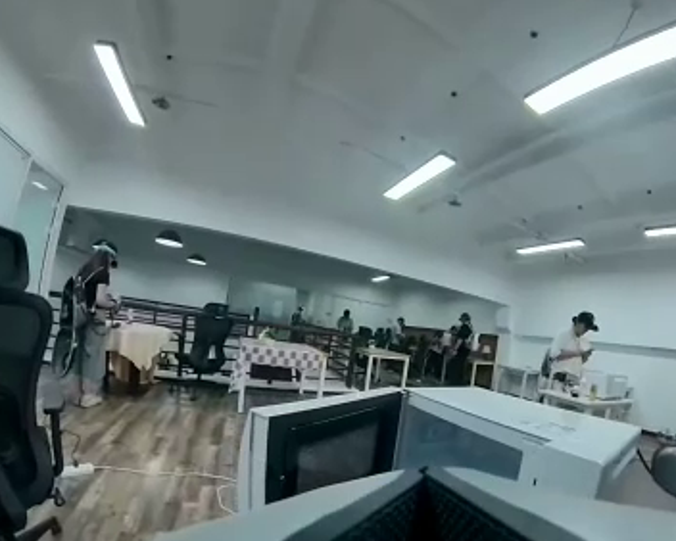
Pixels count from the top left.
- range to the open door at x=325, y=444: 39.5 centimetres
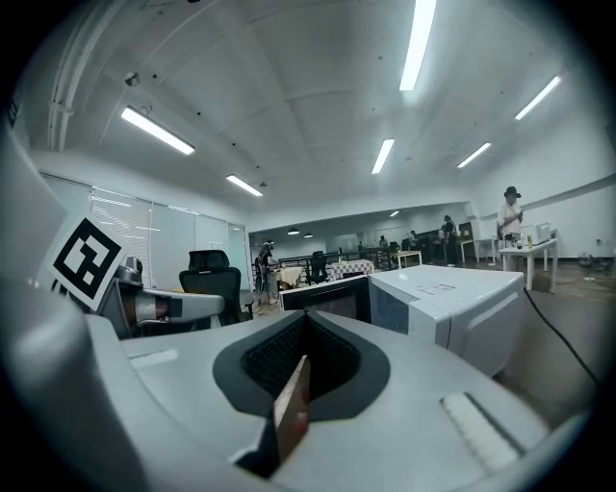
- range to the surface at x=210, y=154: 275.2 centimetres
